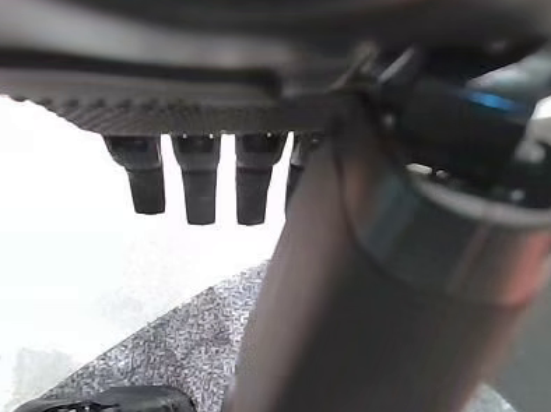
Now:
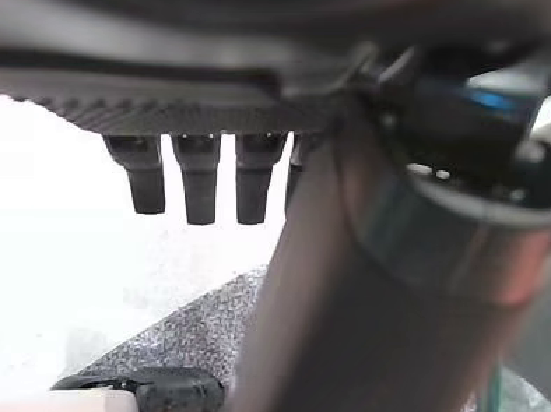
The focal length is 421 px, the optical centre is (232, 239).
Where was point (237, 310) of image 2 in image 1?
[207, 323]
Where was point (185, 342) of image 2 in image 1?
[154, 359]
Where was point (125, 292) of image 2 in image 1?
[89, 309]
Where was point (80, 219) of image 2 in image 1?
[41, 234]
